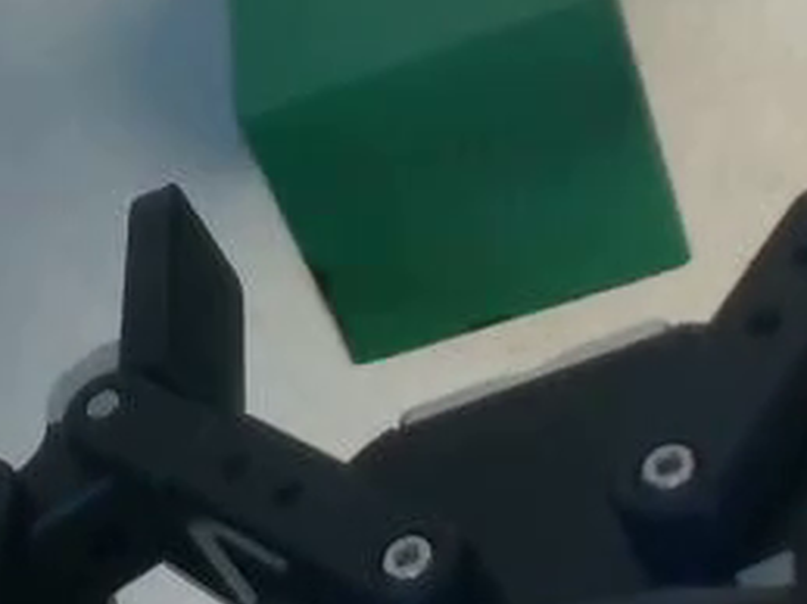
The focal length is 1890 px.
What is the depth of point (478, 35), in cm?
22.9
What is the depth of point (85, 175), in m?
0.31
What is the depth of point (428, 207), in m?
0.24
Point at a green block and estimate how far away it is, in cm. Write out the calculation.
Position in the image: (450, 76)
Edges: (248, 144), (625, 25)
Apparent span = sqrt((625 - 248)^2 + (144 - 25)^2) = 395 px
True span: about 4.8 cm
Depth = focal length * true span / apparent span = 1890 * 4.8 / 395 = 23.0 cm
